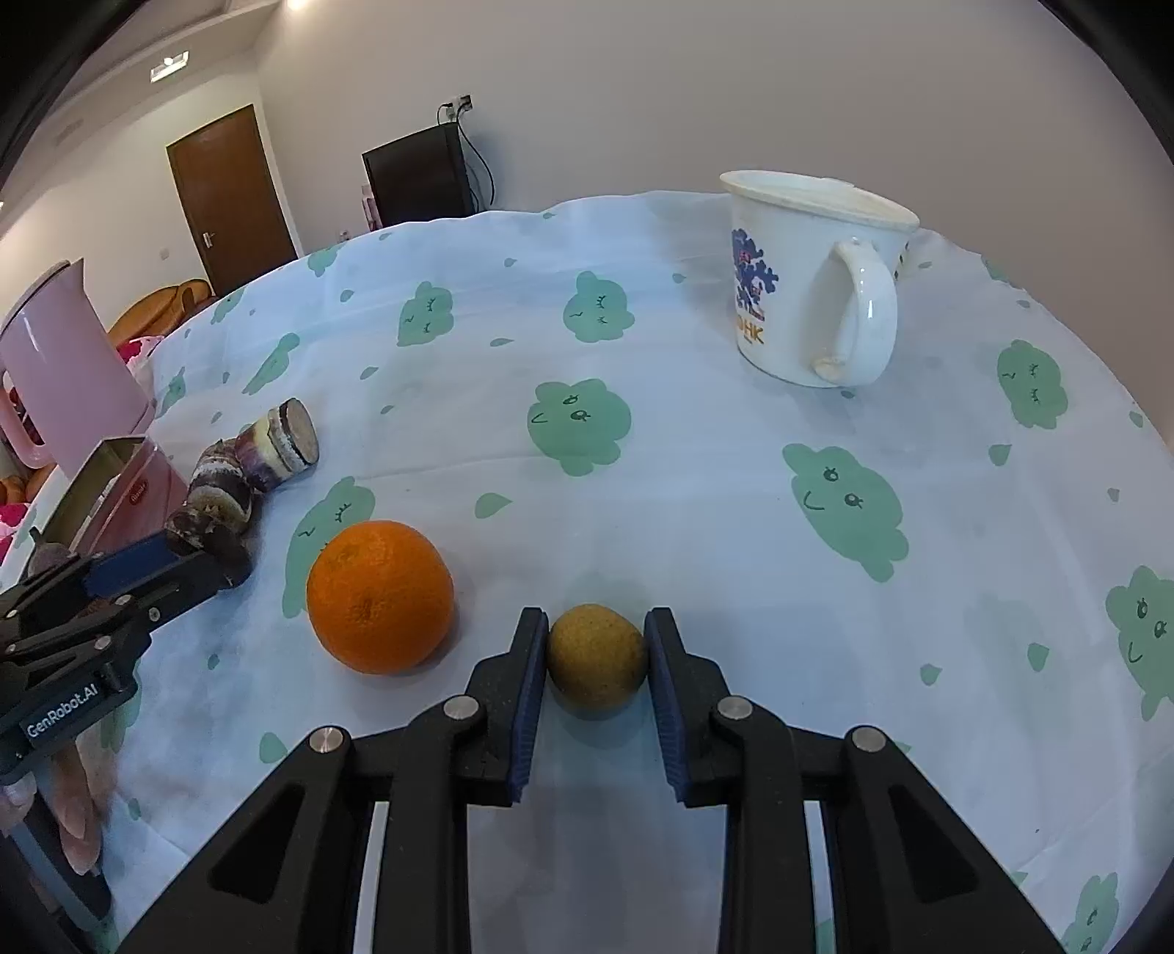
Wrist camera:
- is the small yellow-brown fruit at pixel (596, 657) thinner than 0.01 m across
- Nope
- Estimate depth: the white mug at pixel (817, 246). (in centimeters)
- 14.4 cm
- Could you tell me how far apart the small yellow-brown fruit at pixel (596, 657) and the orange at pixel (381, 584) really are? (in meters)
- 0.059 m
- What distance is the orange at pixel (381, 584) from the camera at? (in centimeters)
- 10.9 cm
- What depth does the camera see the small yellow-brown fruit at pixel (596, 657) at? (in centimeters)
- 10.3 cm
